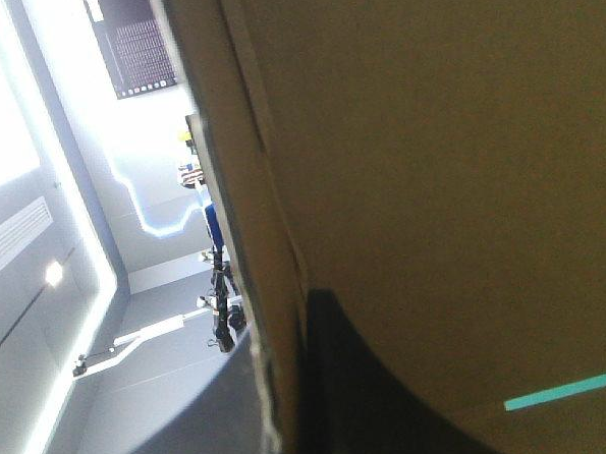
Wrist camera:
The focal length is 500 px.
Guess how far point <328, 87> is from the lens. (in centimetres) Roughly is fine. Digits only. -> 13
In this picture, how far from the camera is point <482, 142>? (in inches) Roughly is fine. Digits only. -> 6
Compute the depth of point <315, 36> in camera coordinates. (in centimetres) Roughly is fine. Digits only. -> 13
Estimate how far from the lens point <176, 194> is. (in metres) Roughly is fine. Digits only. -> 4.04
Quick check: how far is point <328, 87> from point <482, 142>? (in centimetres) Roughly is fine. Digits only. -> 5
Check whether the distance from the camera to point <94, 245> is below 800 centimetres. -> Yes
